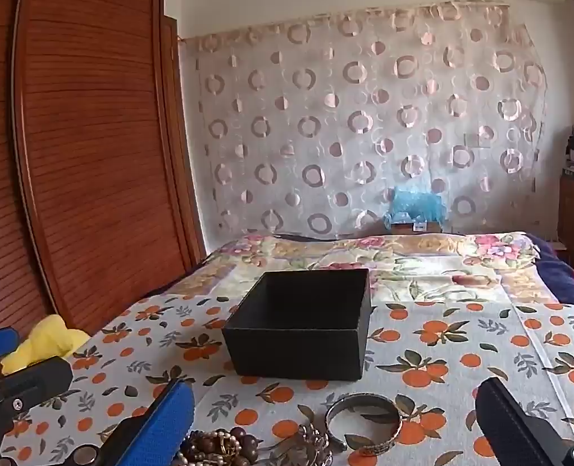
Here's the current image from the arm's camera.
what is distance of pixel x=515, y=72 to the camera From where the picture was taken, pixel x=515, y=72 is about 1.60 m away.
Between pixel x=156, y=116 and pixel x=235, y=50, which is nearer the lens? The nearer to the camera, of pixel x=235, y=50 and pixel x=156, y=116, is pixel x=156, y=116.
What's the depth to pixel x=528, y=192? The range from the camera to pixel x=528, y=192 is 1.75 m.
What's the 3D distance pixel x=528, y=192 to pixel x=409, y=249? Measured point to point, pixel x=528, y=192 and pixel x=409, y=249 are 1.11 m apart.
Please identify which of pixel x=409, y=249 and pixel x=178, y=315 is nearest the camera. For pixel x=409, y=249 versus pixel x=178, y=315, closer to the camera is pixel x=178, y=315.
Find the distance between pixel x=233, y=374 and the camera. Pixel x=233, y=374 appears at a camera distance of 0.33 m.
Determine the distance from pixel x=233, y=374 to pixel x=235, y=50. Taking depth into account, pixel x=233, y=374 and pixel x=235, y=50 are 2.29 m apart.
